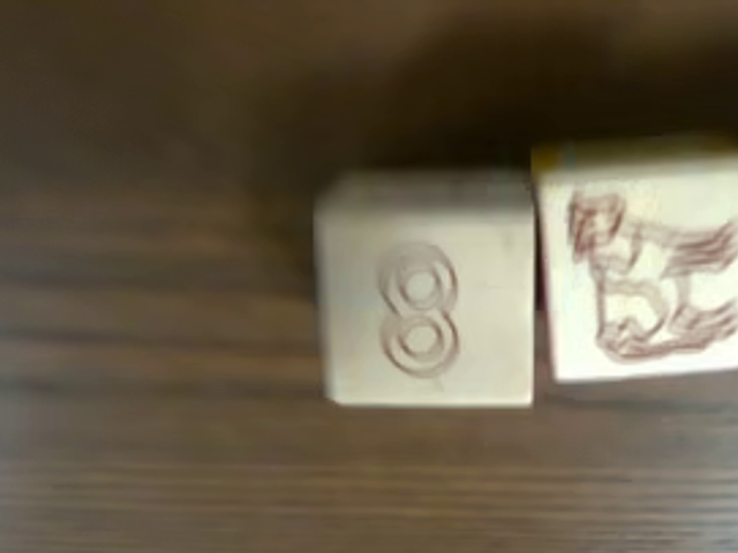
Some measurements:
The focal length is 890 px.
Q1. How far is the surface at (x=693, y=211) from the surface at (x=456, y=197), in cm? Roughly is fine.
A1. roughly 3 cm

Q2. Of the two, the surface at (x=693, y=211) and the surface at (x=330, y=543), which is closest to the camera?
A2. the surface at (x=693, y=211)

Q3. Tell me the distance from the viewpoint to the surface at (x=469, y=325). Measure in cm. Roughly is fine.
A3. roughly 13 cm

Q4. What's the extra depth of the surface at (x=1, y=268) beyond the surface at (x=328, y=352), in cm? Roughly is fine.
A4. roughly 4 cm

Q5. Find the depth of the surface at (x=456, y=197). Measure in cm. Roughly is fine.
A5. roughly 13 cm

